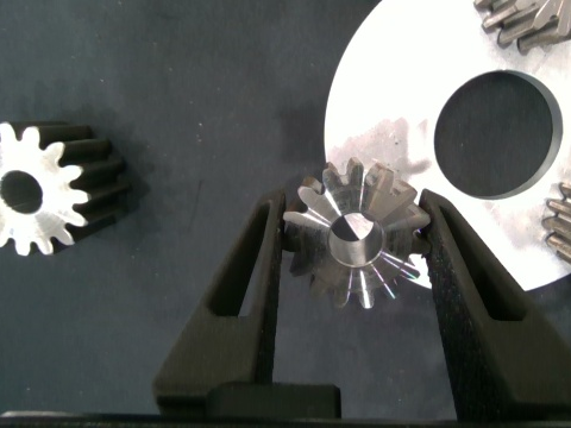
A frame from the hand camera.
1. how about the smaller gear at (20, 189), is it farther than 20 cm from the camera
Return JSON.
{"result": false}
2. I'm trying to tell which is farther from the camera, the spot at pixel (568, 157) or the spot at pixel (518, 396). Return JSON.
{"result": "spot at pixel (568, 157)"}
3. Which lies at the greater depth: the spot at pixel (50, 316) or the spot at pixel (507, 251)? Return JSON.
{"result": "spot at pixel (50, 316)"}
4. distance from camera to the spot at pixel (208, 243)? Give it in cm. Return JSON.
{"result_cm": 17.8}
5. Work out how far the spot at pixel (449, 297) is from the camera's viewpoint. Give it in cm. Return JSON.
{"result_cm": 9.1}
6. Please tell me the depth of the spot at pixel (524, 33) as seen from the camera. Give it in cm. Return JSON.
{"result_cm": 12.3}
